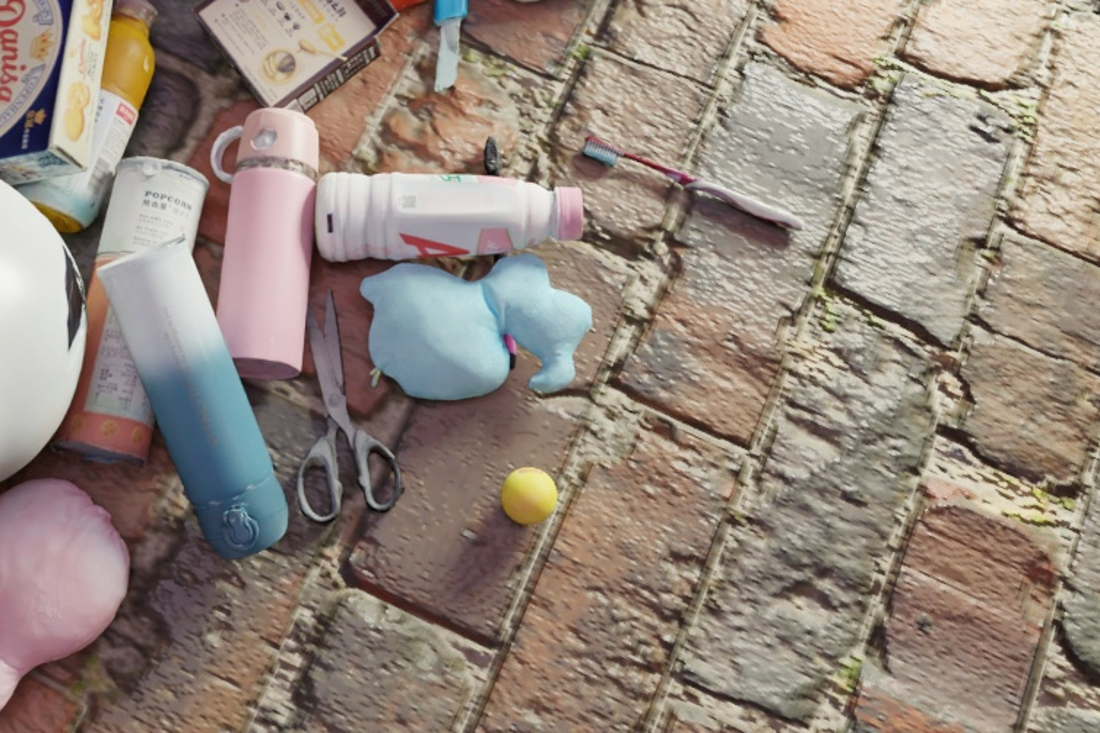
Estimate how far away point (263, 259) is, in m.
0.967
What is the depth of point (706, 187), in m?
1.057
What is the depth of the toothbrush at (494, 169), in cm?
103.5
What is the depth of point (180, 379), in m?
0.881
